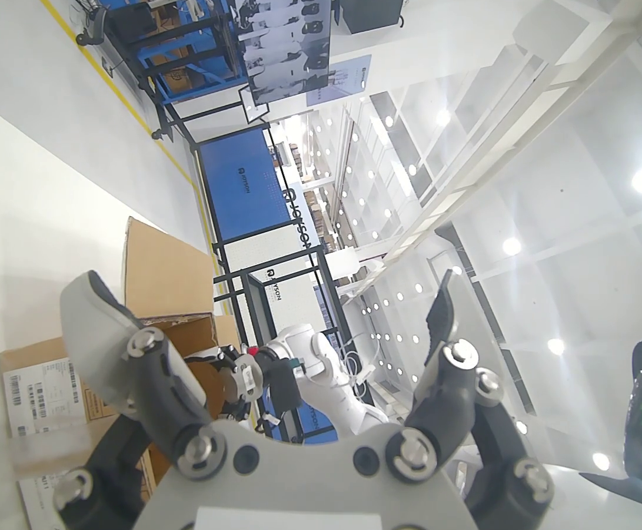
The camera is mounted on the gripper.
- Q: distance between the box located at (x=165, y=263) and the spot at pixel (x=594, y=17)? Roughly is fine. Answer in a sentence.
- Measured point to point, the box located at (x=165, y=263) and the spot at pixel (x=594, y=17) are 6.0 m apart.
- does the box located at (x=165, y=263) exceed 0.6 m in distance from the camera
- No.
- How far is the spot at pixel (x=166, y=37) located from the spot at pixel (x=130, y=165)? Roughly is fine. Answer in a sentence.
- Going straight from the spot at pixel (x=166, y=37) to the spot at pixel (x=130, y=165) covers 1.1 m.
